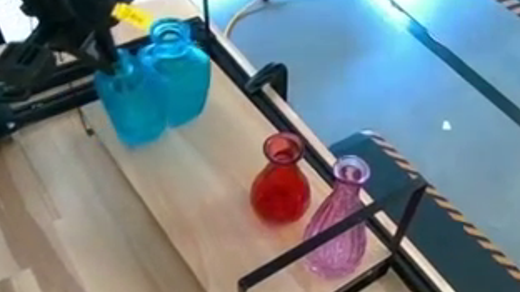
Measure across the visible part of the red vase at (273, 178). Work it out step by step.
Real size ≈ 5.4 cm
Opposite edges: (255, 178), (305, 178)
Size in the image = 305 - 255 = 50 px
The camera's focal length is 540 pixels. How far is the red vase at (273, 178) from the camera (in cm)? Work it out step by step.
Distance from the camera = focal length · real size / size in the image = 540 · 5.4 / 50 = 58.3 cm
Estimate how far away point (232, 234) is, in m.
0.617
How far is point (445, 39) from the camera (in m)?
2.290
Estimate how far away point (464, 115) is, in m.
2.038
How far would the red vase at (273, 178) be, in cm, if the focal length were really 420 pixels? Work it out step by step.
Distance from the camera = focal length · real size / size in the image = 420 · 5.4 / 50 = 45.4 cm
